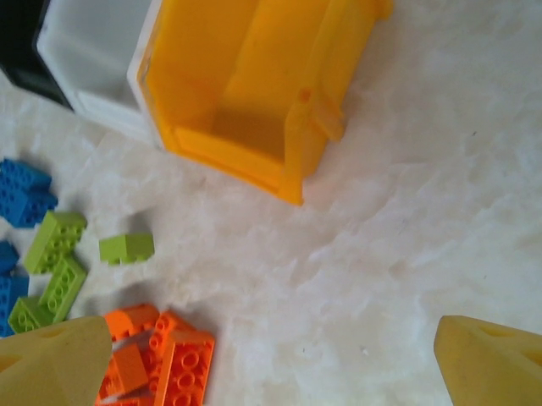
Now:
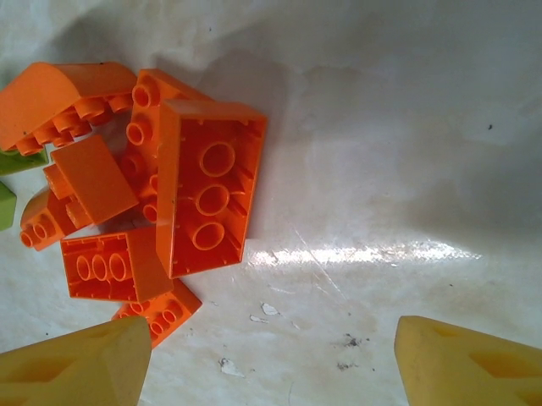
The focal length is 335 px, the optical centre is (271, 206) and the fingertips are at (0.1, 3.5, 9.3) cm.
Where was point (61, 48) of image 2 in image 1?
[124, 293]
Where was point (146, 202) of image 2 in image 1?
[153, 380]
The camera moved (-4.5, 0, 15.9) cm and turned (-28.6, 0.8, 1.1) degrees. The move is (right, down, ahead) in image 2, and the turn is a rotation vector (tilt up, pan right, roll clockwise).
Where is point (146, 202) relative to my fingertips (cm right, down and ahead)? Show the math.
In image 1: (153, 380)
Lens distortion: small, but the shift is too small to rely on once the turn is undone
Estimated depth ≈ 15.2 cm
Right of the camera = (x − centre x) × depth / focal length = (146 − 271) × 15.2 / 335 = -5.7 cm
Down from the camera = (y − centre y) × depth / focal length = (202 − 206) × 15.2 / 335 = -0.2 cm
Offset = (right, down, depth) − fingertips = (-5.7, -0.2, 15.2) − (0.1, 3.5, 9.3) = (-5.8, -3.7, 5.9) cm
Between the fingers? no
